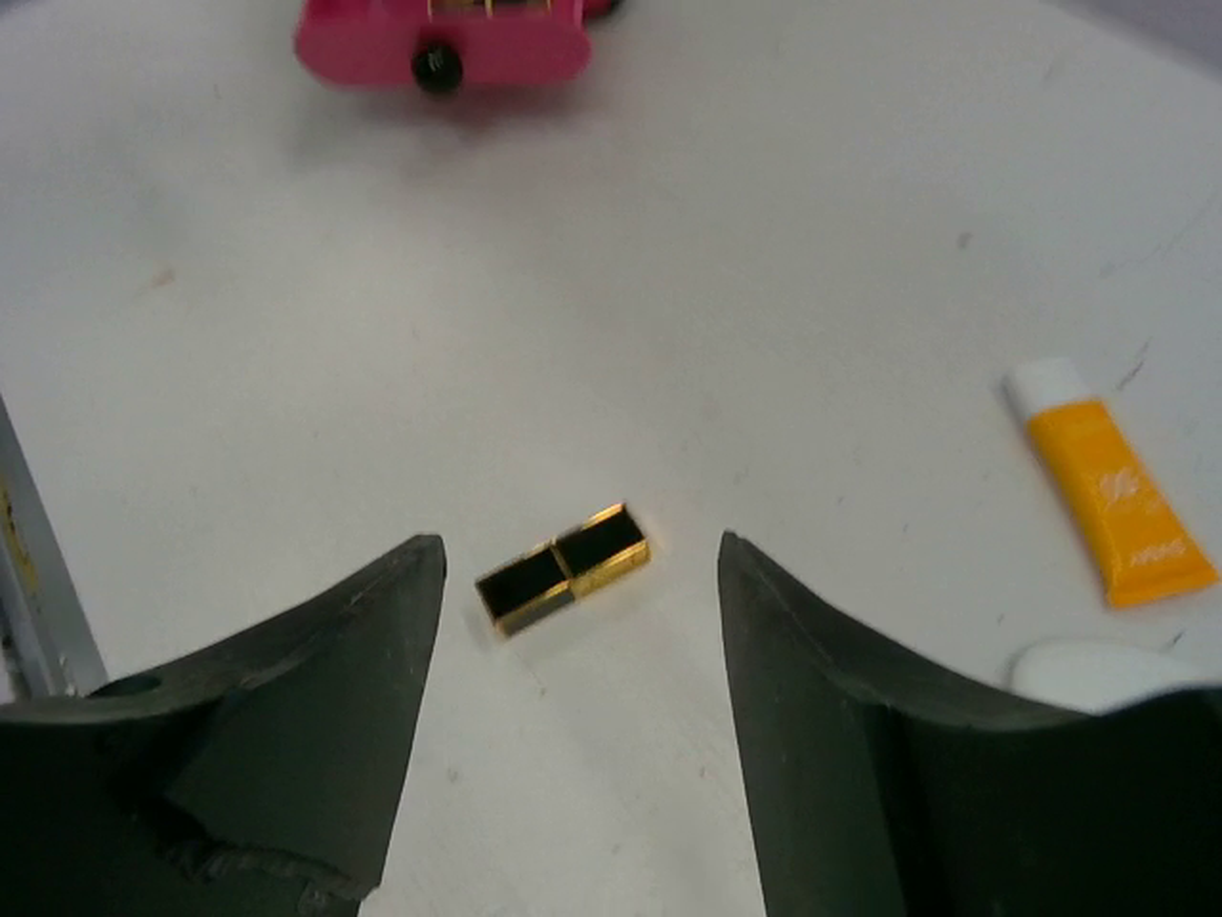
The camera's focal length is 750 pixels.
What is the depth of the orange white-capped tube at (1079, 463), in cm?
31.6
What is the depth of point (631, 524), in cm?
32.5
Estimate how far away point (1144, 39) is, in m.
0.47
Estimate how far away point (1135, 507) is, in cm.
31.0
